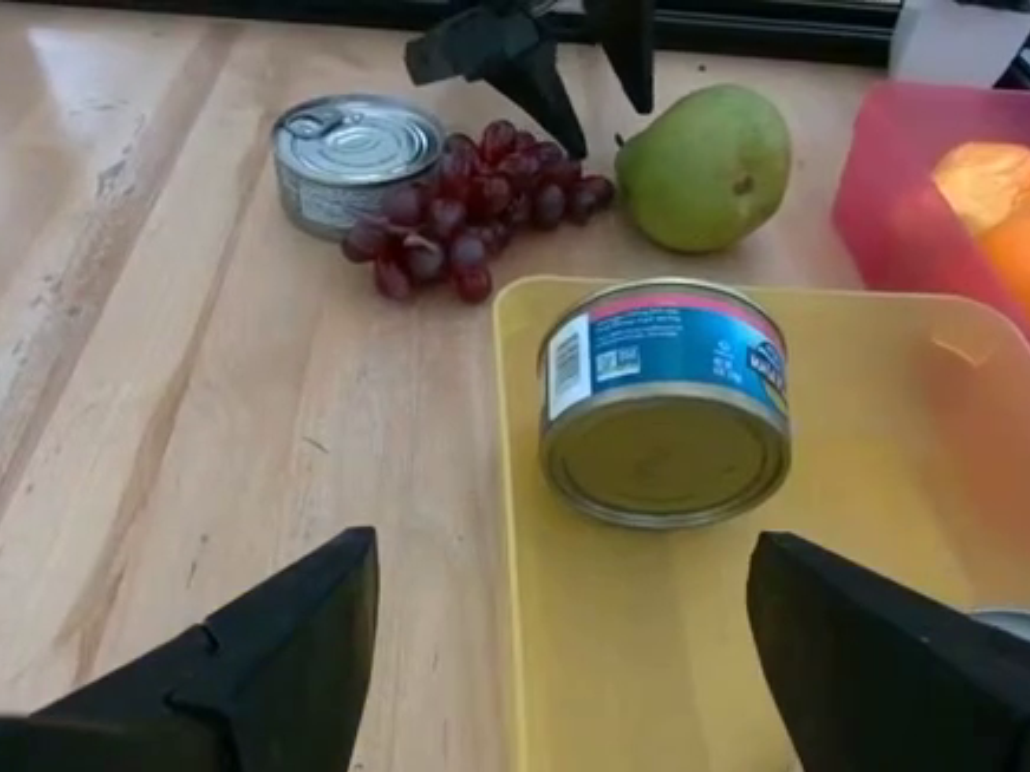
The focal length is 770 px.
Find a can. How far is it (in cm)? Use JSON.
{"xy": [662, 355], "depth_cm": 22.5}
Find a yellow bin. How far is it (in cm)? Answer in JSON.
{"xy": [950, 485], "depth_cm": 29.1}
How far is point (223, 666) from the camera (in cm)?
6.5
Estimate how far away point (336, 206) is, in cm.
35.8
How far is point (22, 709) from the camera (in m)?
0.223
